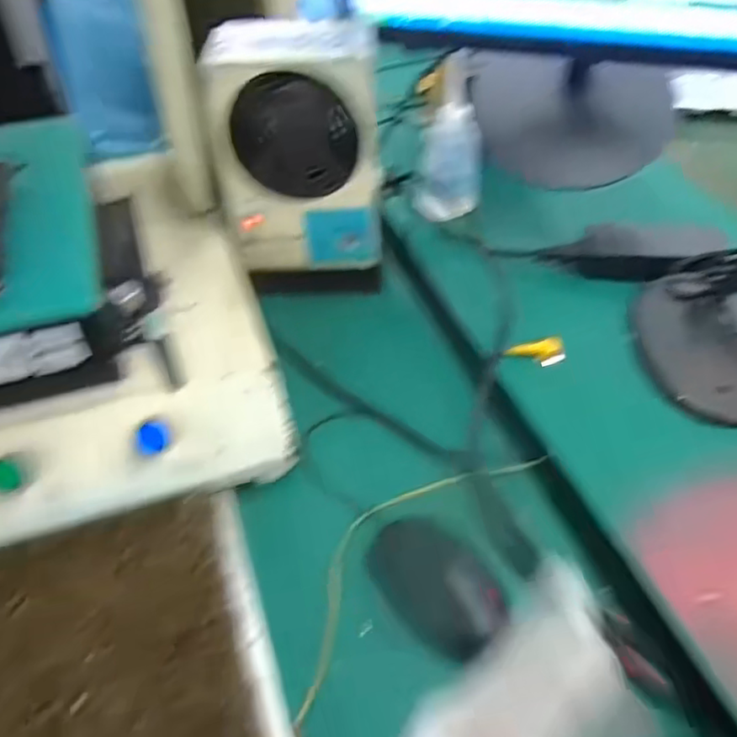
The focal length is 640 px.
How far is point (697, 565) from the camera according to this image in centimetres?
57.0

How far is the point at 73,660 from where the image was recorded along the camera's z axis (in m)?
0.393

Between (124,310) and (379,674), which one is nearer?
(379,674)

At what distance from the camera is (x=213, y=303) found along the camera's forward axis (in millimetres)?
554

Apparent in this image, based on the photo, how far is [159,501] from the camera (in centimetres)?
47.3

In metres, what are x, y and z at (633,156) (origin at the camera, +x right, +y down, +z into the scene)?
(0.259, -0.208, 0.627)

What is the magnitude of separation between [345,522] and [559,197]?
40.5 cm

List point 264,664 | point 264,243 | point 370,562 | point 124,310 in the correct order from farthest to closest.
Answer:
1. point 264,243
2. point 124,310
3. point 370,562
4. point 264,664

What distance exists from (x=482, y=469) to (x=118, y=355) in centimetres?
30.3

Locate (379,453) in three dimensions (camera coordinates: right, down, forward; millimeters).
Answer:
(8, 69, 524)

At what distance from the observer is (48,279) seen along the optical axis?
49.5cm

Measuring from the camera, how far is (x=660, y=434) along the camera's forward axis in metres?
0.595

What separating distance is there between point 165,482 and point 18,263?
0.668 feet

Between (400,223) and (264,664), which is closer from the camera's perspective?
(264,664)

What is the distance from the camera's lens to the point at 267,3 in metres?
0.702

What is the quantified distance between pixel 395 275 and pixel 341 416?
0.205 m

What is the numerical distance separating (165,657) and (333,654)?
10.5 centimetres

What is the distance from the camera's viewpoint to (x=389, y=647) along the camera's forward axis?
42.2 centimetres

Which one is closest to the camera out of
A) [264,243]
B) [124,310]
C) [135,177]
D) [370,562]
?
[370,562]

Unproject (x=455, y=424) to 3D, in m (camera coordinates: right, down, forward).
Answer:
(0.072, 0.046, 0.532)

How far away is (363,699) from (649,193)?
0.518 m

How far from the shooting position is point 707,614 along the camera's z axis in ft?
1.828

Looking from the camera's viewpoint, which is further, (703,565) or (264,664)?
(703,565)
